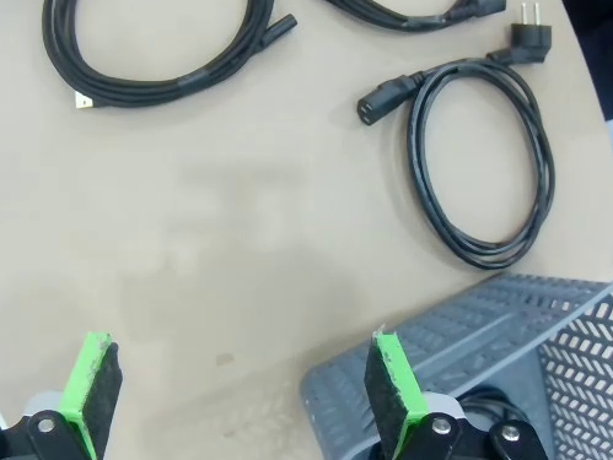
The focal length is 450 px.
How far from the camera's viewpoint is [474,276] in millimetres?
344

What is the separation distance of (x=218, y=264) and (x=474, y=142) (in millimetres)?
219

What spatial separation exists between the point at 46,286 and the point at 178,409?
127 millimetres

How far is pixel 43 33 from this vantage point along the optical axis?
0.816 feet

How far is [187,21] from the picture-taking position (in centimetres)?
28.5

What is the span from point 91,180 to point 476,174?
28.7 cm

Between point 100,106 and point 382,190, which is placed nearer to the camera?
point 100,106

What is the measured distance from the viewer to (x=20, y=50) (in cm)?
25.9

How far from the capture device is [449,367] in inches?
9.09

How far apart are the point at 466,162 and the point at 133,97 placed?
25.1 cm

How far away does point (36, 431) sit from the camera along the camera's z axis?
0.241 feet

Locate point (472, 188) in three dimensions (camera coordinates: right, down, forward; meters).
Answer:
(0.131, -0.033, 0.338)

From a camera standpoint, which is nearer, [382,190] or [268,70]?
[268,70]

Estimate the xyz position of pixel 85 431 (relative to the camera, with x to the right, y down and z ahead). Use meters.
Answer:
(-0.051, 0.046, 0.087)

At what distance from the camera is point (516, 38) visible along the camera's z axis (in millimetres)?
328

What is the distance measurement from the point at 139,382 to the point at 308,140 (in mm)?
209

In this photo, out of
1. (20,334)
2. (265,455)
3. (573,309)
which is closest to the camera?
(573,309)

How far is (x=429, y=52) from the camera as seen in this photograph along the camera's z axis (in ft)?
1.068

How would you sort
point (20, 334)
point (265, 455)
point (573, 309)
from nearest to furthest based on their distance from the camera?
point (573, 309) < point (20, 334) < point (265, 455)

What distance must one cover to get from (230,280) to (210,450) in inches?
5.20

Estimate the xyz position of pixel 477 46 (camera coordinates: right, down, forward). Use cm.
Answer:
(14.3, -15.4, 33.5)

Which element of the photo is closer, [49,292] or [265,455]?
[49,292]

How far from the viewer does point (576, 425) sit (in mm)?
323
